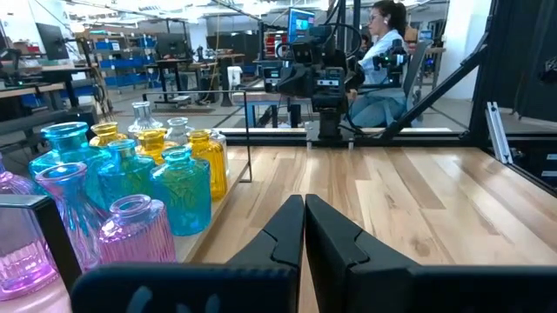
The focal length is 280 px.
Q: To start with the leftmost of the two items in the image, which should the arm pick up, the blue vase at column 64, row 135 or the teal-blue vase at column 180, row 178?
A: the blue vase
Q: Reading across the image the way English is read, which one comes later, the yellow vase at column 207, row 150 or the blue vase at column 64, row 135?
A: the yellow vase
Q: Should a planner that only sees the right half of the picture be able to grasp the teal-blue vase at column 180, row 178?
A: no
